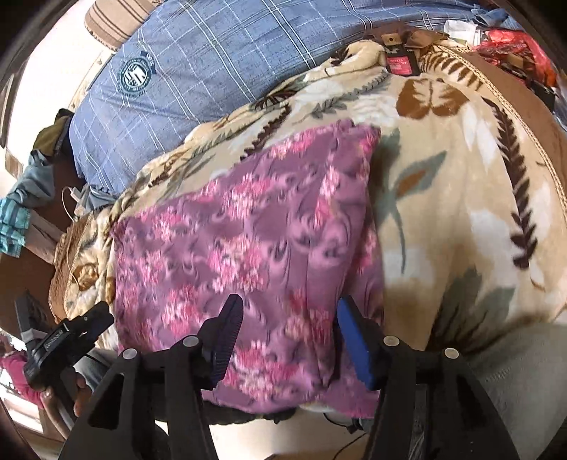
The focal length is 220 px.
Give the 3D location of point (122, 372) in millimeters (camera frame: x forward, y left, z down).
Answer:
(50, 60, 47)

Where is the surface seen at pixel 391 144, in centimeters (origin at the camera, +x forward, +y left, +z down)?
(20.8, -11.6, -10.9)

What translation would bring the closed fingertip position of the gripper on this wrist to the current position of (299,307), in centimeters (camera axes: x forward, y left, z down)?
(2.5, -0.7, 1.2)

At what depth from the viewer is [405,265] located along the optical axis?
0.540 feet

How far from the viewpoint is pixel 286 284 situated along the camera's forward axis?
16.8cm

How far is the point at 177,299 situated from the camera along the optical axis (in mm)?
219

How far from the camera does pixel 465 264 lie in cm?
13.8

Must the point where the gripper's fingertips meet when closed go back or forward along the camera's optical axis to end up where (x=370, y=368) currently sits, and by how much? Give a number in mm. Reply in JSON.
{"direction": "back", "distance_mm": 63}

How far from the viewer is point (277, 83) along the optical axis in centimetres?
37.8

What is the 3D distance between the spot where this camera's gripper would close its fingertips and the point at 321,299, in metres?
0.032

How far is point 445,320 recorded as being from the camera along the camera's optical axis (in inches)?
5.34

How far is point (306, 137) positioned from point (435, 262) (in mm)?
175

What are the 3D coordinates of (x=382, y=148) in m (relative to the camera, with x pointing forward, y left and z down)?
(0.211, -0.105, -0.103)

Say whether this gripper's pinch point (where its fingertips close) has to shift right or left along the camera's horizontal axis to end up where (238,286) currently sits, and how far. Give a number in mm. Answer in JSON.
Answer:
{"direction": "left", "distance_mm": 46}

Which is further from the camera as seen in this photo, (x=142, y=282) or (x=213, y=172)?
(x=213, y=172)

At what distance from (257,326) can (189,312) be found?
0.290 feet

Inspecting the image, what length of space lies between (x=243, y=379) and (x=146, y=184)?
0.561m

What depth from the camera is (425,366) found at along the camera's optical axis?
0.198 feet

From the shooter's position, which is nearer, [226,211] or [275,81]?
[226,211]

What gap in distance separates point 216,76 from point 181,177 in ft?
0.830

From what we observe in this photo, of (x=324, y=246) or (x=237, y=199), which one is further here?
(x=237, y=199)

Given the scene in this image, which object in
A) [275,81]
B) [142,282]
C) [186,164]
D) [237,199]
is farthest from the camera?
[186,164]

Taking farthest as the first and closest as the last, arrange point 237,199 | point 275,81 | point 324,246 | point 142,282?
1. point 275,81
2. point 142,282
3. point 237,199
4. point 324,246

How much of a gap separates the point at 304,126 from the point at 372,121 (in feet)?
0.326

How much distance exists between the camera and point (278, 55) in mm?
333

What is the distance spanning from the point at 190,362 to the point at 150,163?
2.123ft

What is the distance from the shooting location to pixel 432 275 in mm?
150
